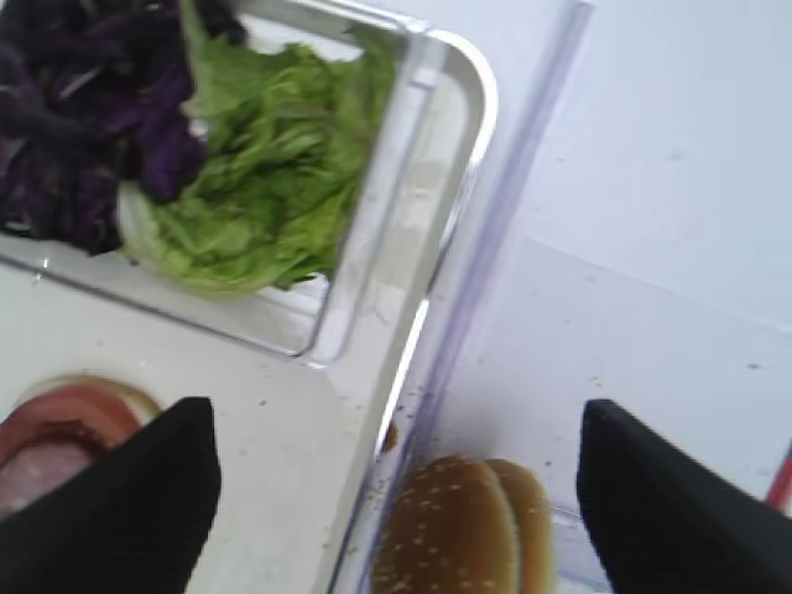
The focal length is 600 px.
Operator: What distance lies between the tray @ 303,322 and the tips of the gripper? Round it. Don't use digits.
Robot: eighteen centimetres
